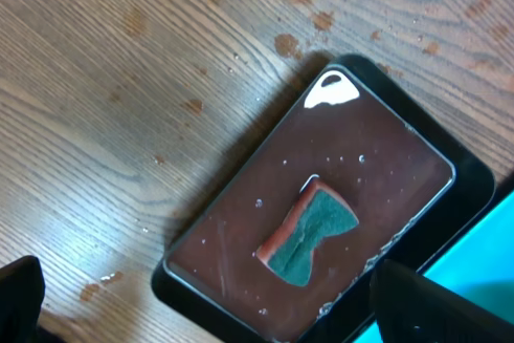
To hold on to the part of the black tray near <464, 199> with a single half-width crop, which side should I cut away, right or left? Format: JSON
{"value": "left"}

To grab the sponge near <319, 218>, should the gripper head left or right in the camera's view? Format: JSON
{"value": "right"}

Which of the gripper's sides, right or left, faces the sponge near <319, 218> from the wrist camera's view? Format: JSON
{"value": "right"}

